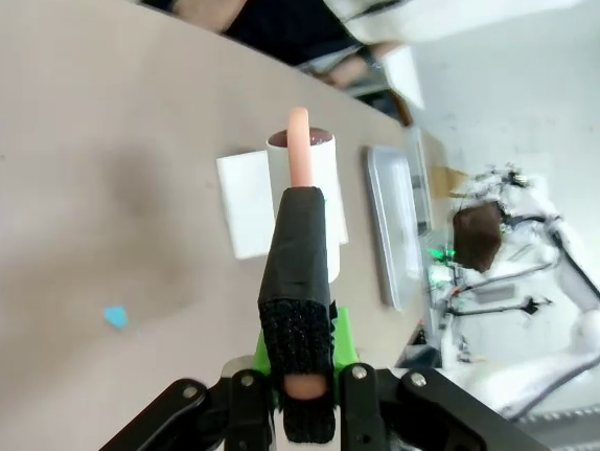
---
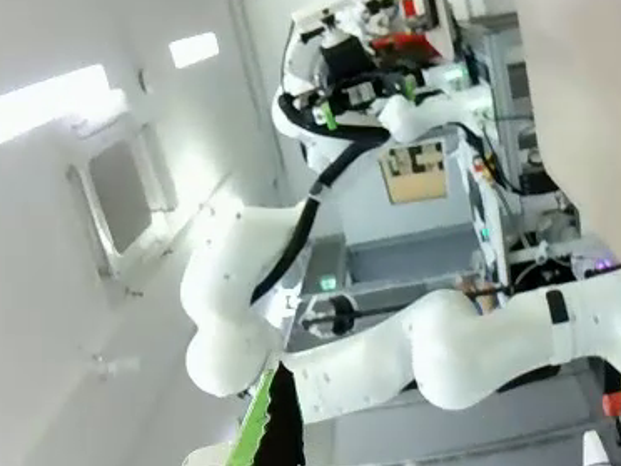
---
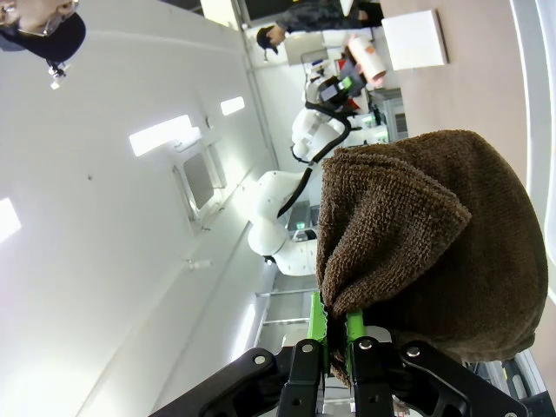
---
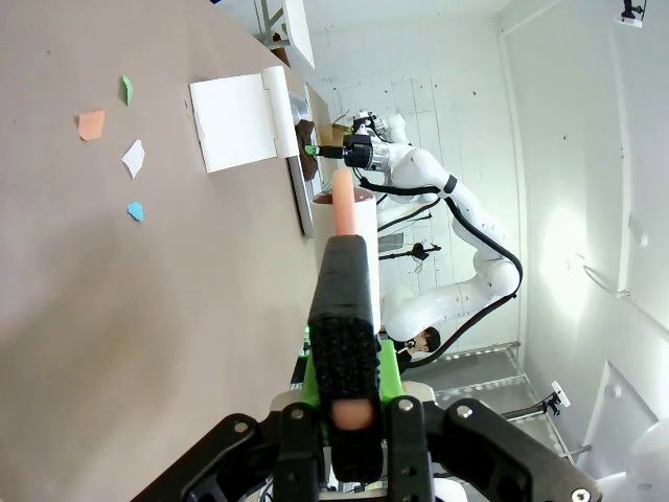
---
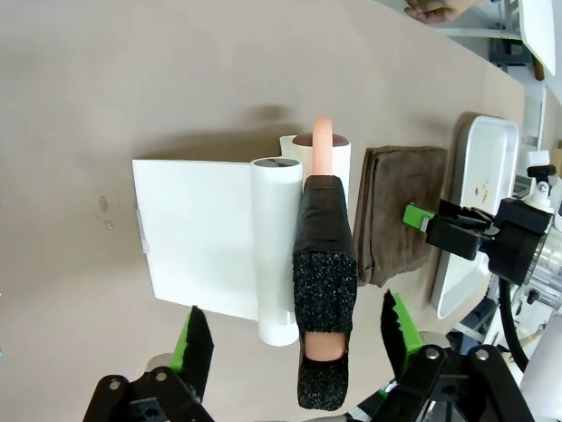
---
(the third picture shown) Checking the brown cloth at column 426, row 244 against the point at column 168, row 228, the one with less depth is the brown cloth at column 426, row 244.
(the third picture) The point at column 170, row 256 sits 258.9 centimetres from the camera.
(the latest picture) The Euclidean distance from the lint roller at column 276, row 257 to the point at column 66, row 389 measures 21.1 centimetres.
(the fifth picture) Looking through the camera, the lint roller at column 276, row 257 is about 16.6 centimetres away.
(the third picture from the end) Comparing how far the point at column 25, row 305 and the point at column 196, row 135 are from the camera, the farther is the point at column 196, row 135.
